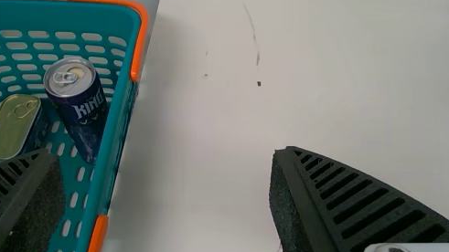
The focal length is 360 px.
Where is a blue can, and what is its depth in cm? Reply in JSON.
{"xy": [77, 109], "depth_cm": 37.4}
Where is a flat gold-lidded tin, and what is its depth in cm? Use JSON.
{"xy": [13, 127], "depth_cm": 46.9}
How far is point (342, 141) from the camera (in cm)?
34.6
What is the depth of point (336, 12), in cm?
44.5
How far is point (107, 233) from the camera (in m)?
0.30
